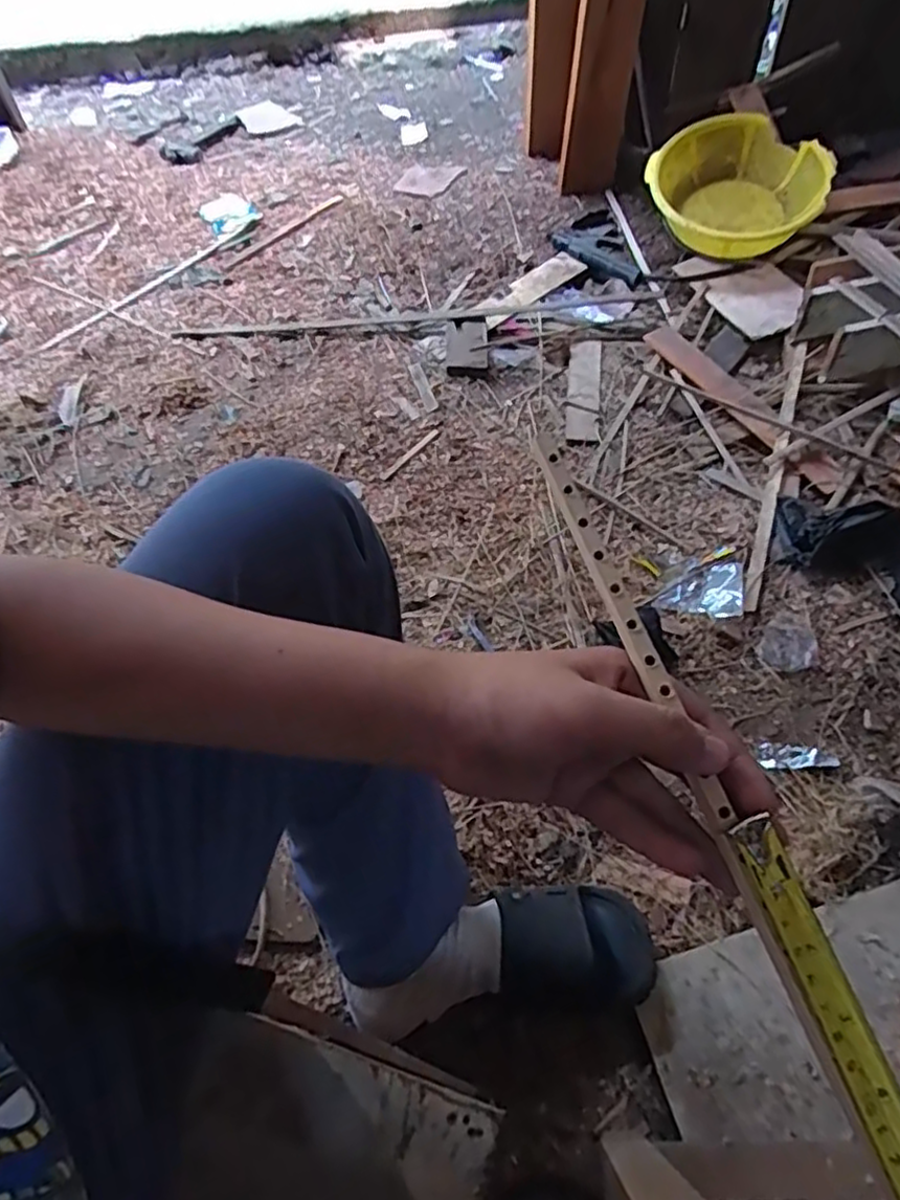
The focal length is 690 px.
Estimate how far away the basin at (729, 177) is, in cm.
124.1
